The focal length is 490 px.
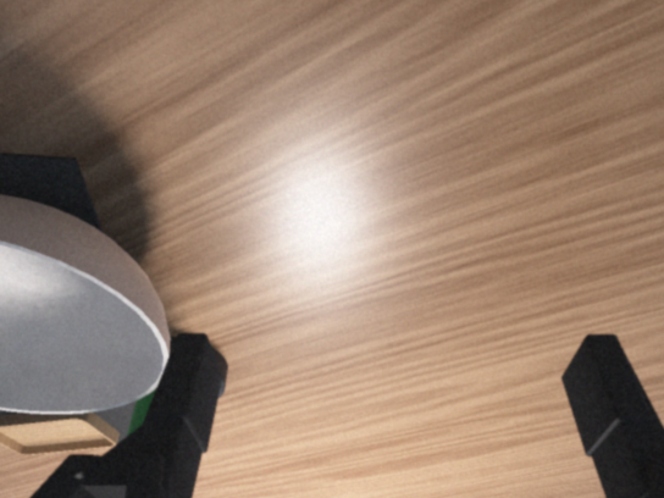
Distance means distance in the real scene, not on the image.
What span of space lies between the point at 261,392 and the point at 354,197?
0.265 metres

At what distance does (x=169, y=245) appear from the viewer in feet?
1.068

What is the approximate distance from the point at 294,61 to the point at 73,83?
0.108m

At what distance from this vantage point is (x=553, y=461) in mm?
638

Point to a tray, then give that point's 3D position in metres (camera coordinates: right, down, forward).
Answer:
[50, 432], at (-0.298, 0.194, 0.529)

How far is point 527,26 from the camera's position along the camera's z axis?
22.0cm

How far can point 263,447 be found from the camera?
58.4 centimetres

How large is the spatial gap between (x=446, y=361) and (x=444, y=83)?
0.276m

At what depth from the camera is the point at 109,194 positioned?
292 mm

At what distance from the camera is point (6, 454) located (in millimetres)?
587

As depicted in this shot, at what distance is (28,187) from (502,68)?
0.265 meters

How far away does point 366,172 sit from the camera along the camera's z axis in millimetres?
282

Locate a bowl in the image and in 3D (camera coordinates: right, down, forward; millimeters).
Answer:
[49,311], at (-203, 45, 360)

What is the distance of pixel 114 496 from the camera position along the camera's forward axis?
115 millimetres

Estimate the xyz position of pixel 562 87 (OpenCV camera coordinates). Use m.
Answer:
(0.115, -0.081, 0.243)

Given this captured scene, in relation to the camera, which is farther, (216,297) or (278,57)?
(216,297)

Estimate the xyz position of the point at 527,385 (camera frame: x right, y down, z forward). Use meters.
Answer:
(0.192, 0.133, 0.478)
